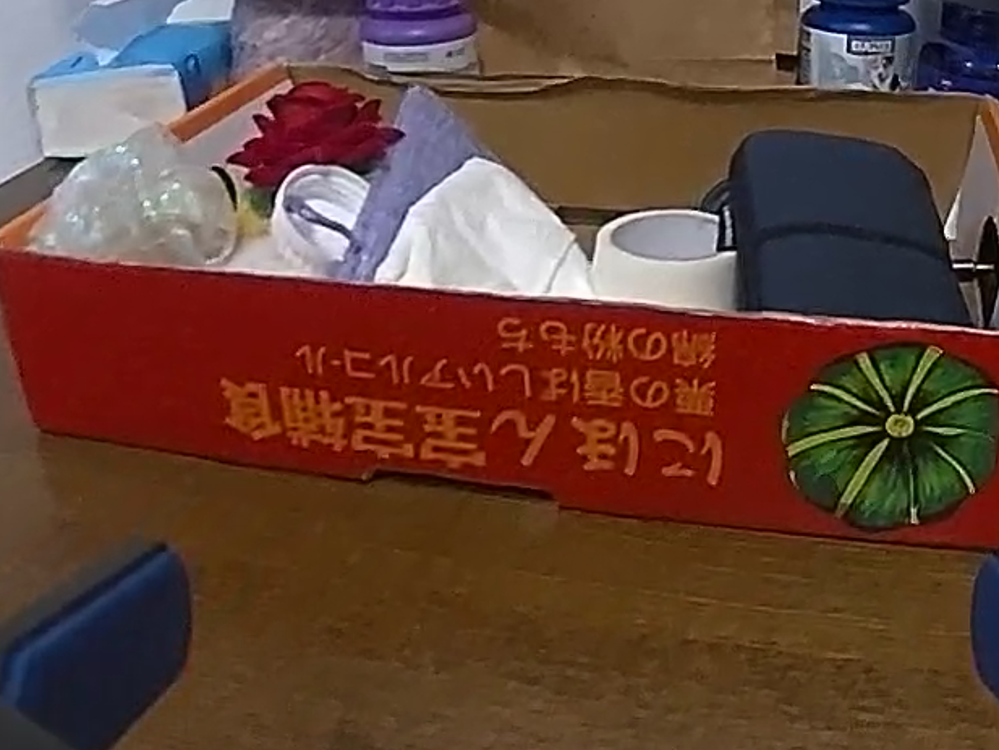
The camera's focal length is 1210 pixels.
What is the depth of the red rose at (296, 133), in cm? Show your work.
Physical size ≈ 5.2 cm
Edges: (241, 146), (380, 114)
Size in pixels = √((380 − 241)² + (146 − 114)²) = 143 px
Distance from the camera = focal length × physical size / size in pixels = 1210 × 5.2 / 143 = 44.0 cm
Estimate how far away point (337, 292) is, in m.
0.326
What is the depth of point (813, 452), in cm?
31.5
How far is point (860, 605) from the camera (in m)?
0.300
